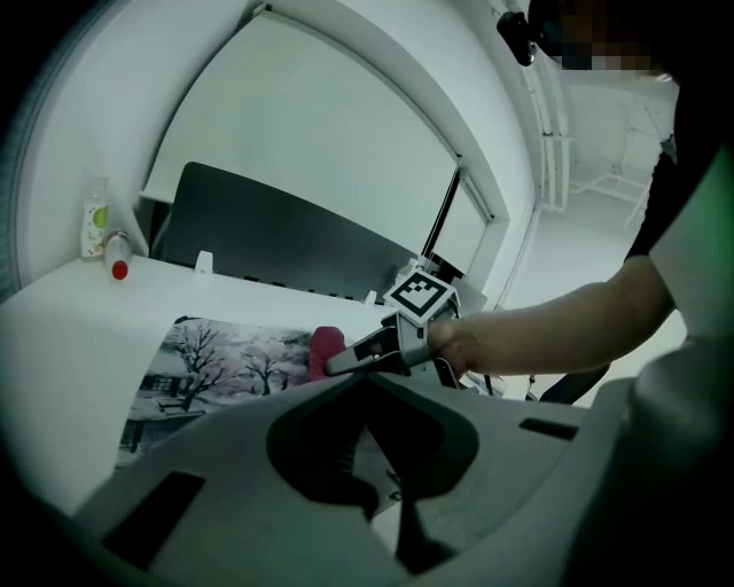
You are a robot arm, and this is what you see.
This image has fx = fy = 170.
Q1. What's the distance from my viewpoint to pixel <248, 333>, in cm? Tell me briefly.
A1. Maybe 24.8 centimeters.

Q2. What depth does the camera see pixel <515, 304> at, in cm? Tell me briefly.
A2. Roughly 208.8 centimeters from the viewpoint.

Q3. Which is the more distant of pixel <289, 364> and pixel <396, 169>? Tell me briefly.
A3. Pixel <396, 169> is further.

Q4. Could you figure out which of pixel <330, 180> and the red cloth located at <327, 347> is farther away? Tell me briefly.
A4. The farther one is pixel <330, 180>.

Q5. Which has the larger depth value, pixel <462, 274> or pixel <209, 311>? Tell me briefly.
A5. I think pixel <462, 274>.

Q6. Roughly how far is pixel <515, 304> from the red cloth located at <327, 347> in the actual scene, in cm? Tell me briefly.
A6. Looks like 290.2 centimeters.

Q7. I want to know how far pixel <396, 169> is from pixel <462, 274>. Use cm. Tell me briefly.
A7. Just about 129.4 centimeters.

